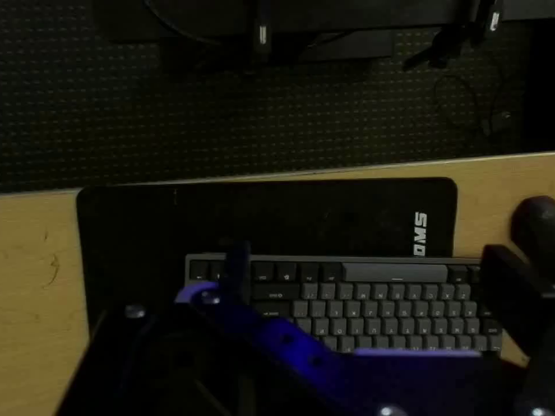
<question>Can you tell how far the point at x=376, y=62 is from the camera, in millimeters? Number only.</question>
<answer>1139</answer>
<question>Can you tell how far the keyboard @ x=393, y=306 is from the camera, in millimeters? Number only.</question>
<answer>464</answer>
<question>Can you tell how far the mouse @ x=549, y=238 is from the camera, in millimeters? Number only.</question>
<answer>453</answer>
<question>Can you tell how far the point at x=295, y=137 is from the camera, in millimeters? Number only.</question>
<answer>1159</answer>
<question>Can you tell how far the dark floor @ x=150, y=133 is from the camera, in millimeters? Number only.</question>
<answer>1127</answer>
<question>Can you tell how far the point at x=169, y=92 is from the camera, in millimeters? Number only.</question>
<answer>1112</answer>
